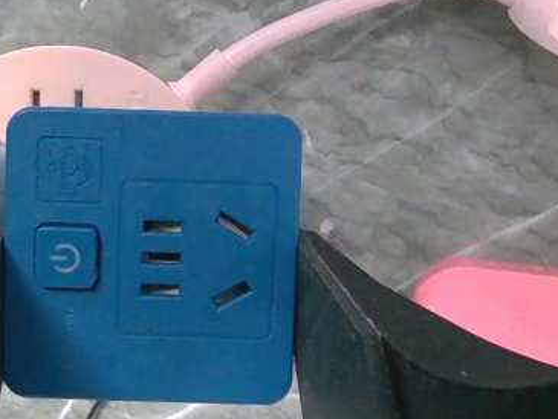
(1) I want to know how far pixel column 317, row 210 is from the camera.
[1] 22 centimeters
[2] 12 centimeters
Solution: 1
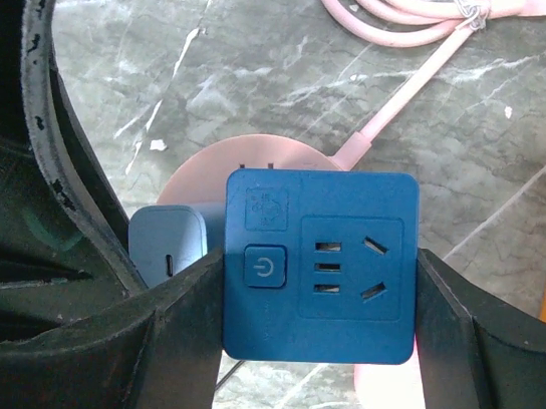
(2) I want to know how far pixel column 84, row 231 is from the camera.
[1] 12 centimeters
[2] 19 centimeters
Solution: 1
